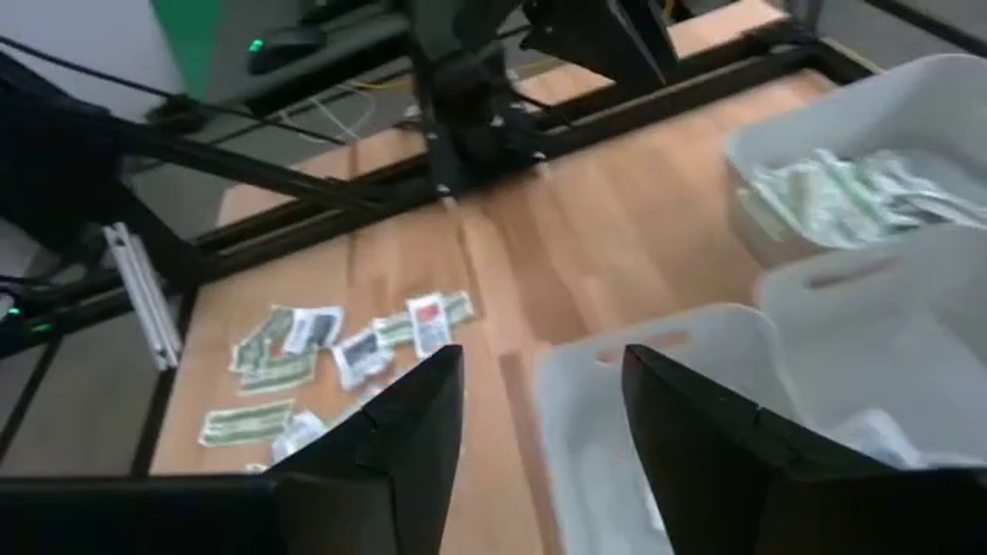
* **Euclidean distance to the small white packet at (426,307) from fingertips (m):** 0.357
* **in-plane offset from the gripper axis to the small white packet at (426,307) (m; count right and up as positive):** -0.081, -0.132
